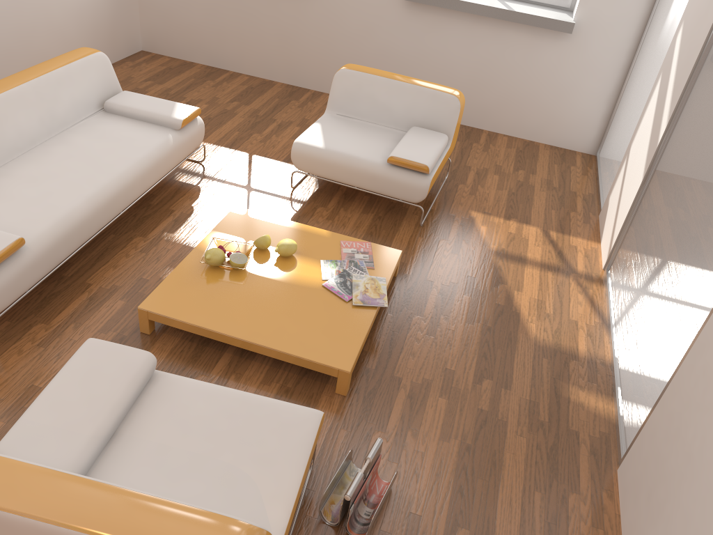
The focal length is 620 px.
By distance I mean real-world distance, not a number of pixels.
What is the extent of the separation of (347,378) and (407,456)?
41cm

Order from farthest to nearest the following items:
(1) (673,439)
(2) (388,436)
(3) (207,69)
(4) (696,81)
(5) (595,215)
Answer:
1. (3) (207,69)
2. (5) (595,215)
3. (4) (696,81)
4. (2) (388,436)
5. (1) (673,439)

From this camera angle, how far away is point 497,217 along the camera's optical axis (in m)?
4.14

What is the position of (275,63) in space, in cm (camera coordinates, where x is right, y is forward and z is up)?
(-73, 559, 184)

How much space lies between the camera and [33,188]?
3037 mm

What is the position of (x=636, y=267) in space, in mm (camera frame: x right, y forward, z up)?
(1431, 3160, 2)

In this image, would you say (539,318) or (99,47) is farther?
(99,47)

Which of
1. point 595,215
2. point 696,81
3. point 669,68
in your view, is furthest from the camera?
point 595,215

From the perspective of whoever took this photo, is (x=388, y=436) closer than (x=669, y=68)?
Yes

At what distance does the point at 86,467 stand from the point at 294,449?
2.05ft

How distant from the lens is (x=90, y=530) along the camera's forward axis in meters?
1.39

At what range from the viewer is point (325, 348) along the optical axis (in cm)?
269

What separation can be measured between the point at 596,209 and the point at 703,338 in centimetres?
251

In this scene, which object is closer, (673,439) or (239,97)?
(673,439)

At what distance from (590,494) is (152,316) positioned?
6.51 ft

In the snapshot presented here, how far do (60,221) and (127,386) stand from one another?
3.97ft

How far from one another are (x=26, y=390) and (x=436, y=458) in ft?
5.51

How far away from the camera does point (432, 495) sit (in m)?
2.34

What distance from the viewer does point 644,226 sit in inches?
127

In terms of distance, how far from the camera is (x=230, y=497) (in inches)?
72.2

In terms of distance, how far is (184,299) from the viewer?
2837 millimetres

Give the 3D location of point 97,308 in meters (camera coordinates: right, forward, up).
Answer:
(-1.23, 2.93, -0.20)

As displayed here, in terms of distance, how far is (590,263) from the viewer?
3.82 metres
